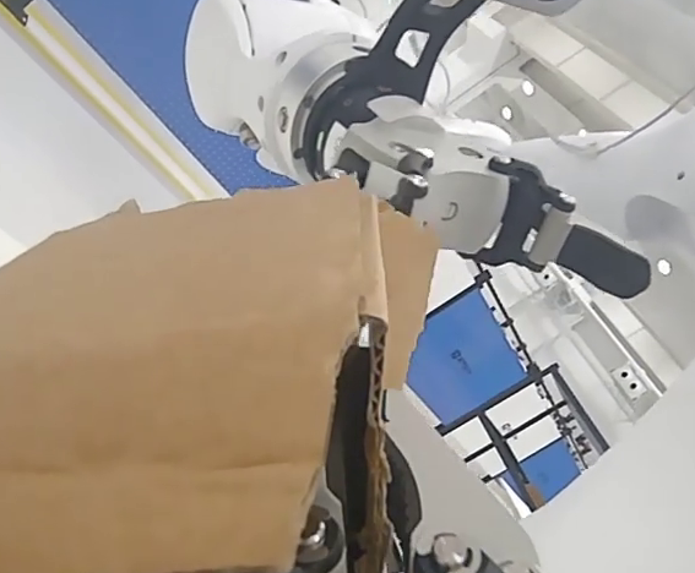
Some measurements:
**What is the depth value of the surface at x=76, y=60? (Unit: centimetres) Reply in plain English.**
The z-distance from the camera to the surface at x=76, y=60 is 275 cm.

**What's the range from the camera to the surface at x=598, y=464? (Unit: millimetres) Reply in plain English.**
The surface at x=598, y=464 has a depth from the camera of 385 mm.

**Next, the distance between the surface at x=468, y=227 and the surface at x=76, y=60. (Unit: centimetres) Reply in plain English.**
Taking depth into account, the surface at x=468, y=227 and the surface at x=76, y=60 are 292 cm apart.

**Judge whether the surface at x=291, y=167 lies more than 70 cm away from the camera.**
No.

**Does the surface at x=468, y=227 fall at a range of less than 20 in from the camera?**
Yes.

